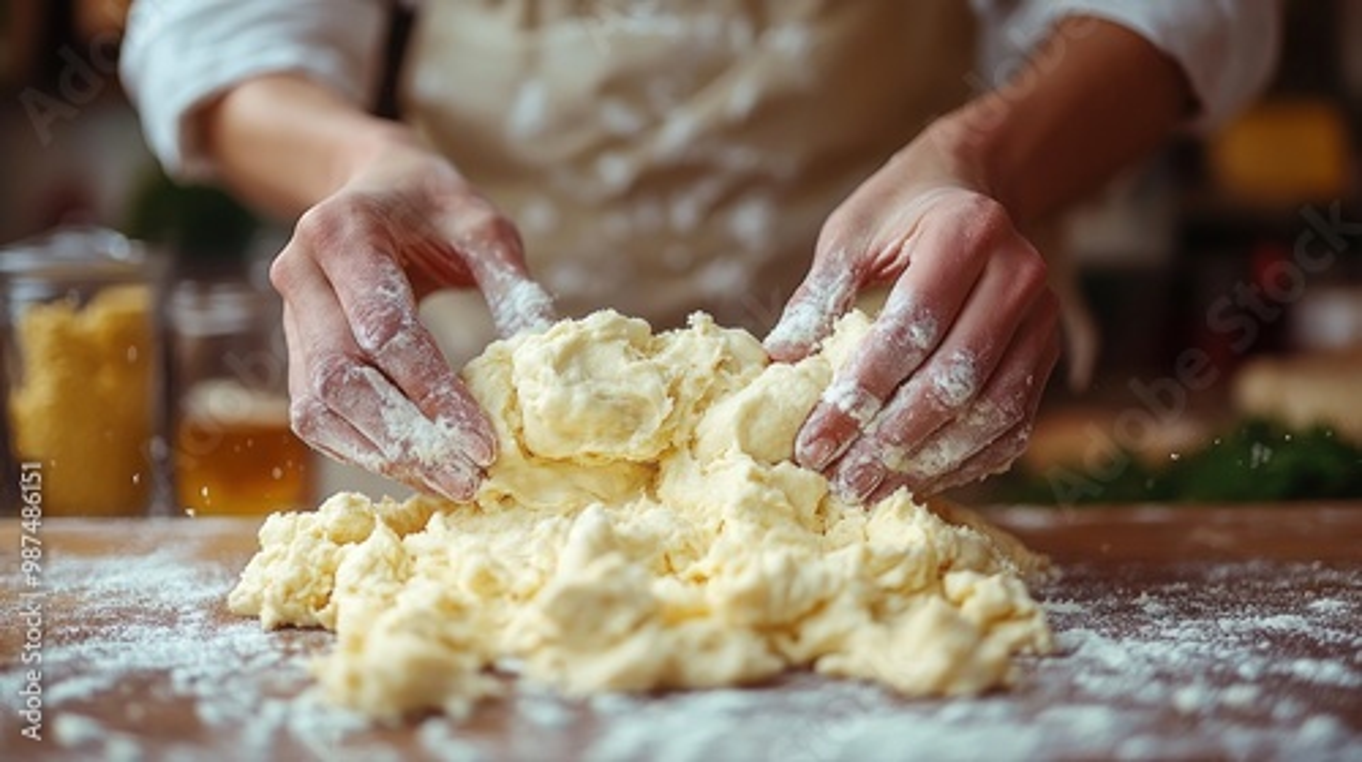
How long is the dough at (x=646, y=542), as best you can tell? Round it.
It's about 28 cm long.

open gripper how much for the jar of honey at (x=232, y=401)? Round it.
6 cm or so.

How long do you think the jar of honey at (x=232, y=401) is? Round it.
Around 13 cm, longest side.

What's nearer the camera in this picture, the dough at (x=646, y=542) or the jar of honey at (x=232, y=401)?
The dough.

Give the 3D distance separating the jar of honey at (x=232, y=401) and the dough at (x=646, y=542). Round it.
Around 50 cm, point to point.

